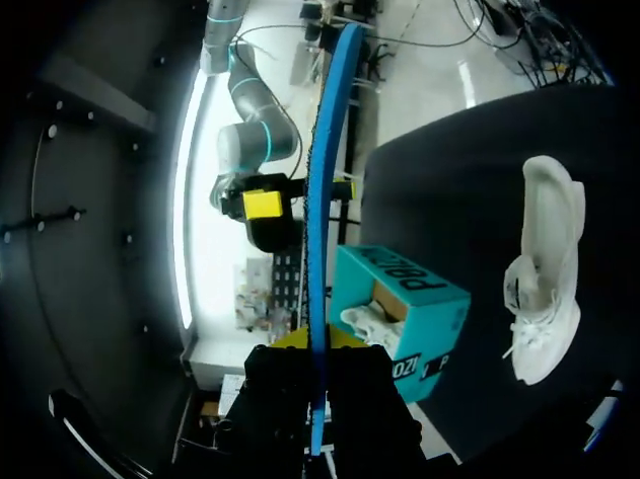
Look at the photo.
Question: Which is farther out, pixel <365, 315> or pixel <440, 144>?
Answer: pixel <365, 315>

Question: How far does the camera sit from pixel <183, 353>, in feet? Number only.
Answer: 9

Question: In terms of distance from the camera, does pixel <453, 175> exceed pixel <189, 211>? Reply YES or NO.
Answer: NO

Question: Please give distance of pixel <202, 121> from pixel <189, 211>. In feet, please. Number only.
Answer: 5

